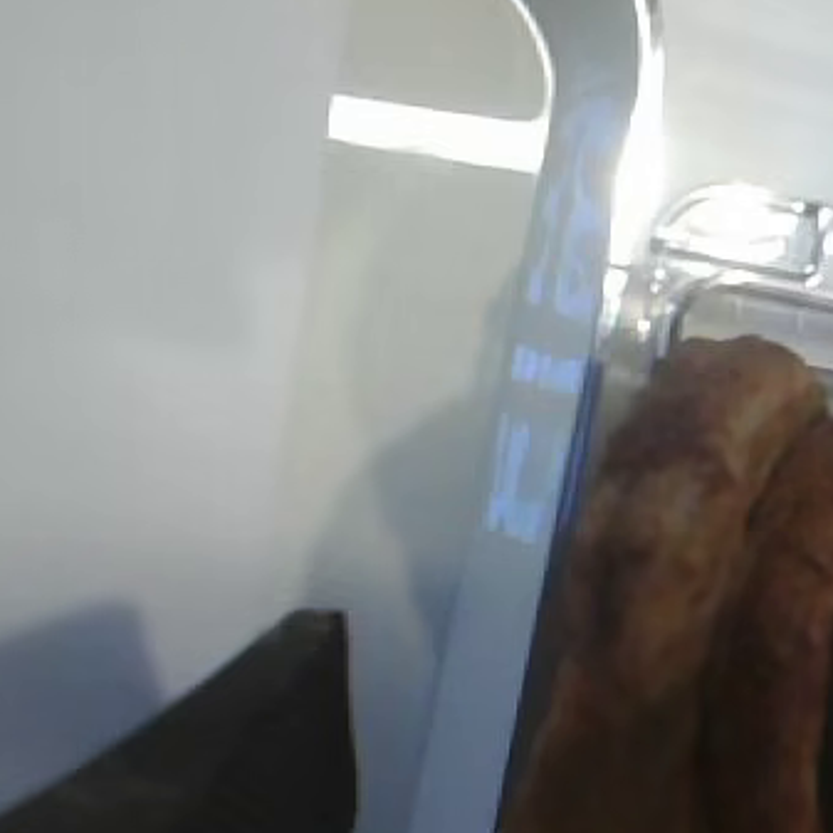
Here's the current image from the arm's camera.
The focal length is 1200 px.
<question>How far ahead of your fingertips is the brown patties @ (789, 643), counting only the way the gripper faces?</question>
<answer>1.4 centimeters.</answer>
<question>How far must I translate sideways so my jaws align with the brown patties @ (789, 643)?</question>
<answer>2.2 centimeters to the right.</answer>
